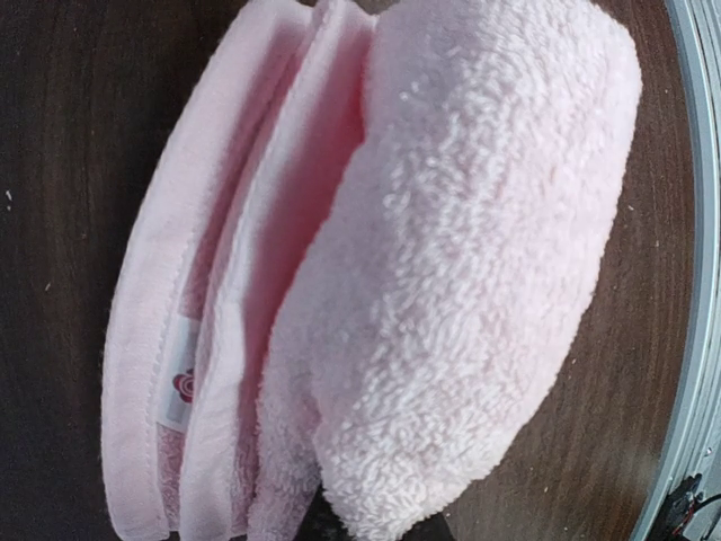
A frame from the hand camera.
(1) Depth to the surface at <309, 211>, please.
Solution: Approx. 7 centimetres
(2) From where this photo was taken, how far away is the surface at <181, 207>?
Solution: Approx. 7 centimetres
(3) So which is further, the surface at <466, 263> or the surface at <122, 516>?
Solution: The surface at <122, 516>
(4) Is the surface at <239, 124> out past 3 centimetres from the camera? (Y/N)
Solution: Y
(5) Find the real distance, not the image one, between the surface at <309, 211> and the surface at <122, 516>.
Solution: Approx. 9 centimetres
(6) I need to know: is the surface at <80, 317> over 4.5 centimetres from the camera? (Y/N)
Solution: Y
